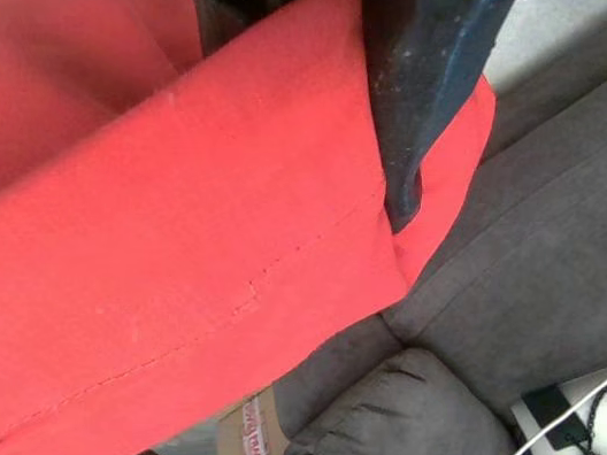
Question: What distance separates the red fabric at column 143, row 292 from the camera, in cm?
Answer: About 6.4 centimeters

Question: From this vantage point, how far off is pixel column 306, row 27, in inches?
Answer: About 2.2 inches

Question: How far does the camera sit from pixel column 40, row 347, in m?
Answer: About 0.064 meters

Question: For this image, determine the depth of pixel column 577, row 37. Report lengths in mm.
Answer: About 899 millimeters

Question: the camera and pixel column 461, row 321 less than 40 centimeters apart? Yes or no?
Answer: No

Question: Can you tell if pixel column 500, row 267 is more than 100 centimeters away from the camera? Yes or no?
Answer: No

